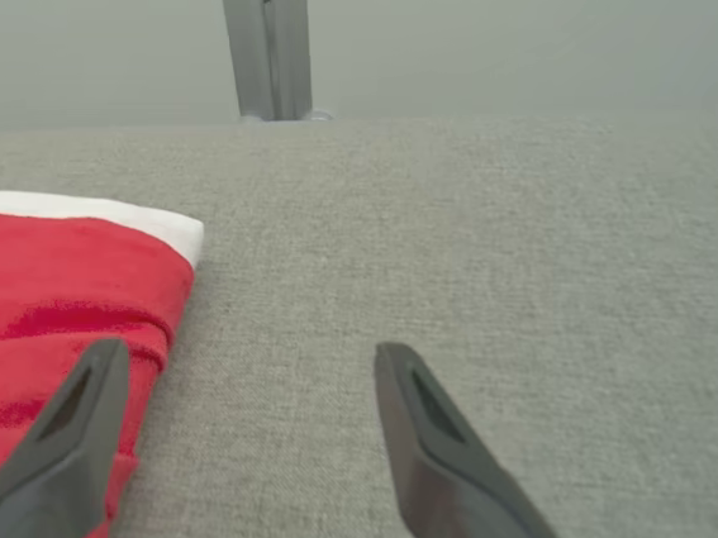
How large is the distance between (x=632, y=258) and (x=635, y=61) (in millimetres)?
441

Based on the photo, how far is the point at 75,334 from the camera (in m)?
0.147

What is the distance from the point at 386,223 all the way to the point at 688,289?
0.099m

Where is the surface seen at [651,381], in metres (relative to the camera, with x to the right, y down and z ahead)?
(0.079, 0.031, 0.189)

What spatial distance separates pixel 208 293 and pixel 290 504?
8.7cm

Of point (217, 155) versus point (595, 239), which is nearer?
point (595, 239)

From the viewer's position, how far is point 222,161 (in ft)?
0.990

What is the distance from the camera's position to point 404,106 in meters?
0.642

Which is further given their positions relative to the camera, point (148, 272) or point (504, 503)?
point (148, 272)

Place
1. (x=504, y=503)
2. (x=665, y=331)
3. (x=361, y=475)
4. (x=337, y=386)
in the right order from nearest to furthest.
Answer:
(x=504, y=503) → (x=361, y=475) → (x=337, y=386) → (x=665, y=331)

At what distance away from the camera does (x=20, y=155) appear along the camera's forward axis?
1.039ft

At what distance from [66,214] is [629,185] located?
0.711 ft

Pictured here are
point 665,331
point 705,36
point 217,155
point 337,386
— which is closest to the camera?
point 337,386

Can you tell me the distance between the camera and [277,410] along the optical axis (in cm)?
17.6

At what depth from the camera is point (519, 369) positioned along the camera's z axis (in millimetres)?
191

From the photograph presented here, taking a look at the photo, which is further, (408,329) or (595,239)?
(595,239)

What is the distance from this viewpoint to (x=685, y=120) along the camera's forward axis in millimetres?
330

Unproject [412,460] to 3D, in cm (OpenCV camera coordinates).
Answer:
(0.7, 2.6, 8.7)

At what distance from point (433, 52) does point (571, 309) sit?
0.449 meters

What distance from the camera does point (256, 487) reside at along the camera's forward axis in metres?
0.157

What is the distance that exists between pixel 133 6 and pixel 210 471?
1.787ft

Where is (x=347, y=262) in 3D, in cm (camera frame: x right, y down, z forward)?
(-0.4, -0.2, 23.0)

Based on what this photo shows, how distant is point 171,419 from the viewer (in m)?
0.173
